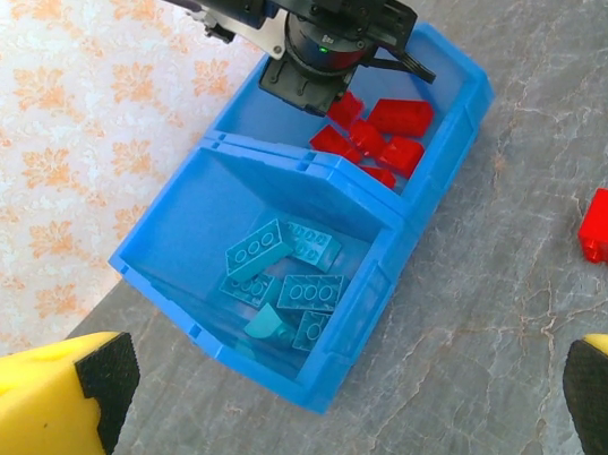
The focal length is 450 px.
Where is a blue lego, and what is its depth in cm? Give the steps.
Pixel: (266, 245)
Endpoints: (228, 271), (289, 232)
Size in pixels = sqrt((289 - 228)**2 + (271 - 232)**2) = 72 px
True size ~ 7.0 cm
Distance from the camera = focal length * true size / size in pixels = 450 * 7.0 / 72 = 43.8 cm
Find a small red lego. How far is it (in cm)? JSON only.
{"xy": [326, 142], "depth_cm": 49.6}
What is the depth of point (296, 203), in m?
0.437
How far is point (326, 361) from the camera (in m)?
0.307
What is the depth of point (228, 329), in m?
0.360
